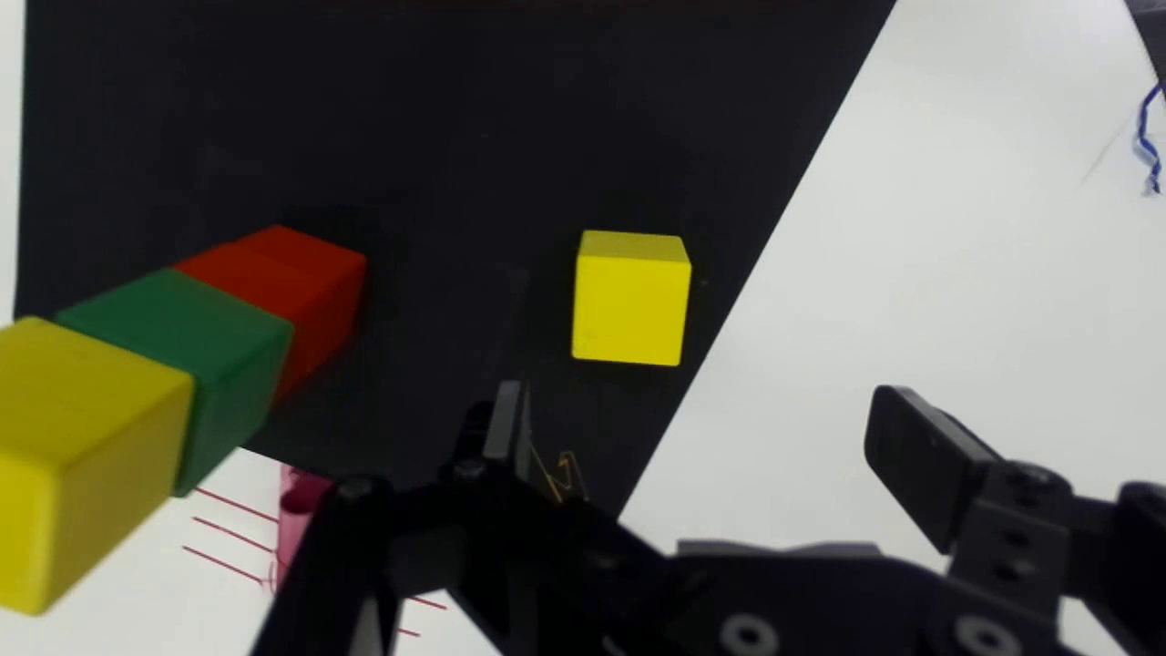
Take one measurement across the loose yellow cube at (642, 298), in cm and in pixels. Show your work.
True size ~ 5.0 cm
Endpoints: (573, 294), (688, 302)
Size in the image = sqrt((688 - 573)**2 + (302 - 294)**2) = 115 px
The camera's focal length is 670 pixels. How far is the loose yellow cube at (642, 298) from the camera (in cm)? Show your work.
Distance from the camera = focal length * true size / size in the image = 670 * 5.0 / 115 = 29.1 cm
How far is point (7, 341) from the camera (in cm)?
17.6
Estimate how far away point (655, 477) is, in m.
0.400
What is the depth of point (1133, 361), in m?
0.351
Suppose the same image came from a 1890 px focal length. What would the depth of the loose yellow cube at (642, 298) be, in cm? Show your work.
Distance from the camera = focal length * true size / size in the image = 1890 * 5.0 / 115 = 82.2 cm
